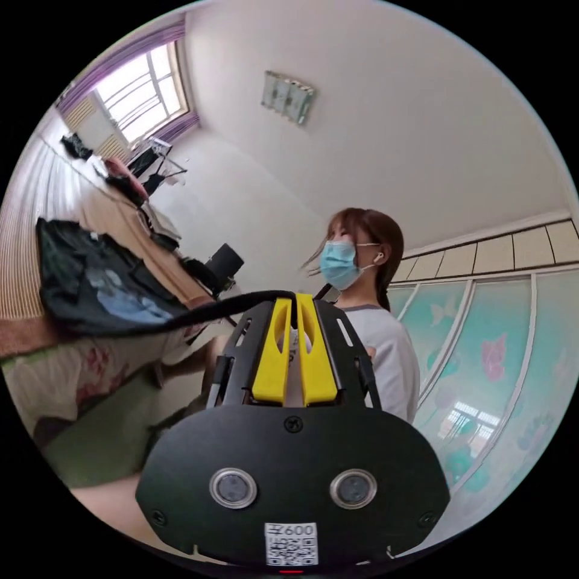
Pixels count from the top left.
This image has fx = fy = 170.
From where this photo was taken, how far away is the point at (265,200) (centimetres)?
365.4cm
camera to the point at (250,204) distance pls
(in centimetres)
360.2cm
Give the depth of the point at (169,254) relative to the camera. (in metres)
1.278m
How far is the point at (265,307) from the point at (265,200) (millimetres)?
4257mm
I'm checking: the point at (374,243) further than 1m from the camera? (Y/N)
N
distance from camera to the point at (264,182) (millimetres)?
3563mm
